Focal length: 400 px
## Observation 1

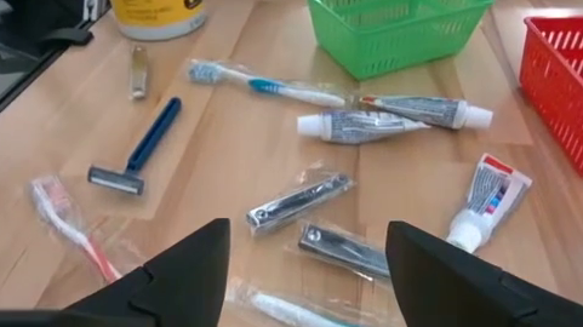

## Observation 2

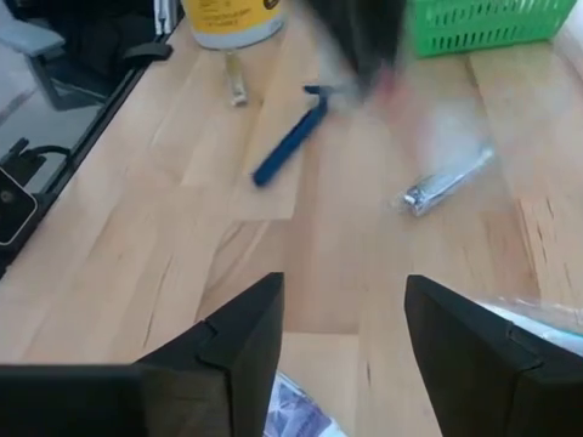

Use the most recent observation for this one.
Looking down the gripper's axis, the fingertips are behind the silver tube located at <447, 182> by 0.145 meters.
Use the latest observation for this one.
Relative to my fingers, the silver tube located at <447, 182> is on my right.
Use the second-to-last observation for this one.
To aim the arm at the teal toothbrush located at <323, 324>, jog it 0.012 meters right and 0.094 meters down.
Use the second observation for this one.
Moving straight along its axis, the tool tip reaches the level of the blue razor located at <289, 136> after 0.221 meters.
